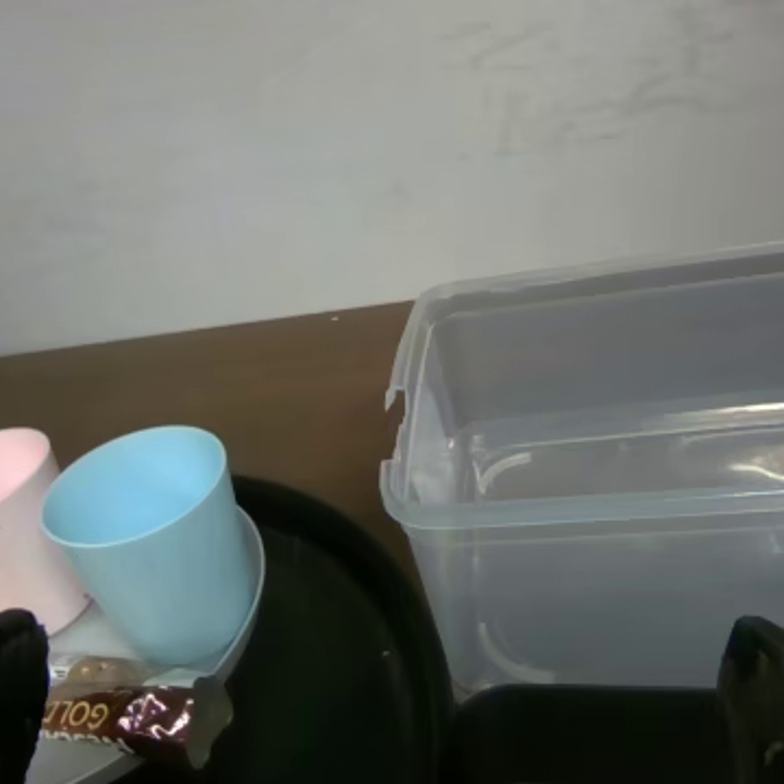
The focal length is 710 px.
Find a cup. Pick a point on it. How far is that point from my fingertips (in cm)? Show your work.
Where the fingertips would meet: at (377, 649), depth ≈ 9.5 cm
Cup: at (190, 610), depth ≈ 27.6 cm
Ahead = object depth - fingertip depth = 27.6 - 9.5 = 18.1 cm
Right of the fingertips ≈ -7.4 cm
Down from the fingertips ≈ 5.2 cm
Straight-line distance = √(ahead² + right² + down²) = √(18.1² + (-7.4)² + 5.2²) = 20.2 cm
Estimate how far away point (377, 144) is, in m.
0.568
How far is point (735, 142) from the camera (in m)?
0.539
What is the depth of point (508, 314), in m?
0.361
